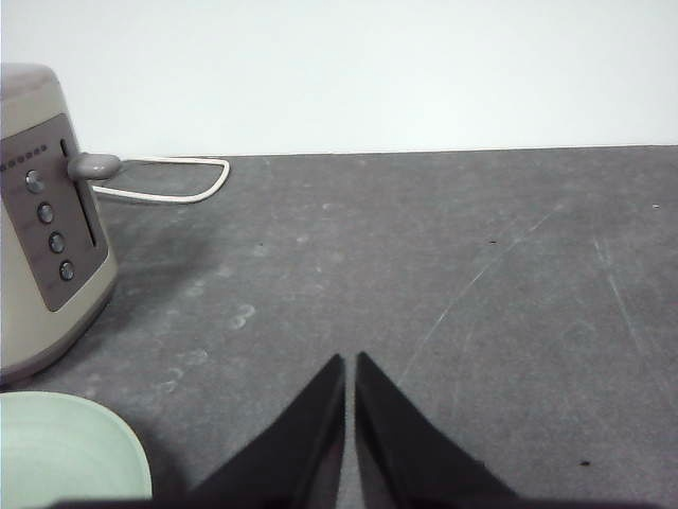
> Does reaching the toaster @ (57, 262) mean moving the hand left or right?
Looks like left.
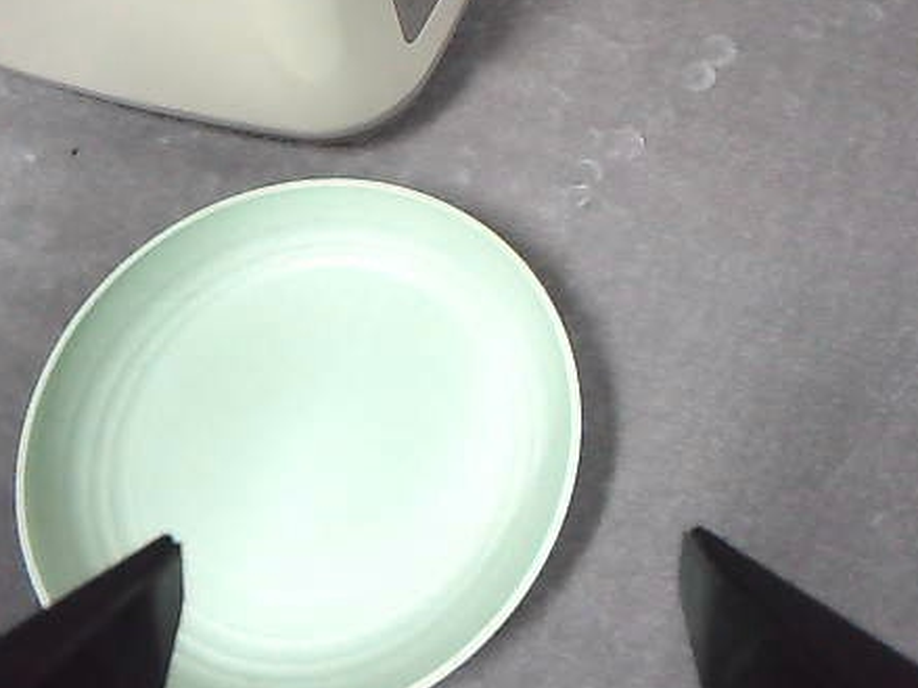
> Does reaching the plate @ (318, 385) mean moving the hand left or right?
Looks like left.
